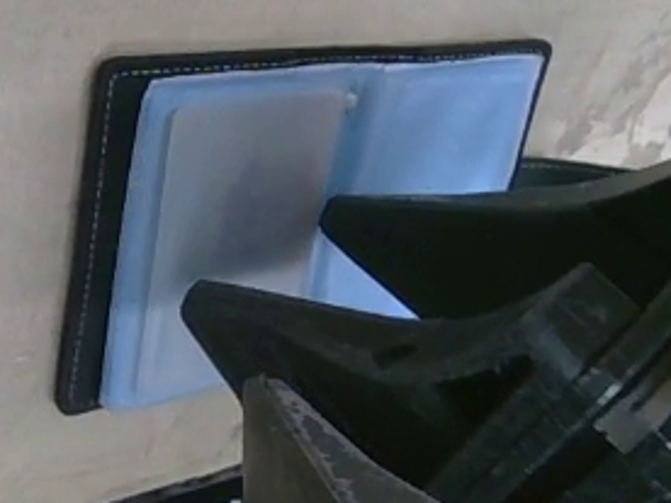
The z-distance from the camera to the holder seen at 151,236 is 10.6 in.
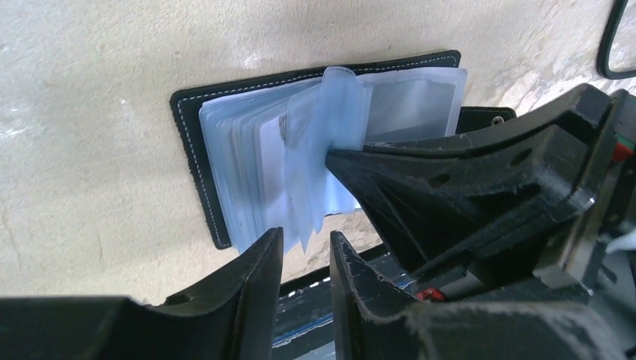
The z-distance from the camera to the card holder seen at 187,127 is 5.7 in.
